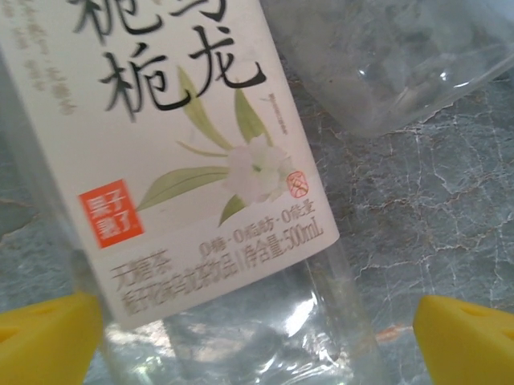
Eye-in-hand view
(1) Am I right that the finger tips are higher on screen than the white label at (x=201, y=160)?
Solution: No.
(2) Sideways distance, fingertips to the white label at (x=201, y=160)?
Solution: In the left-right direction, the white label at (x=201, y=160) is displaced from the claw by 0.013 metres left.
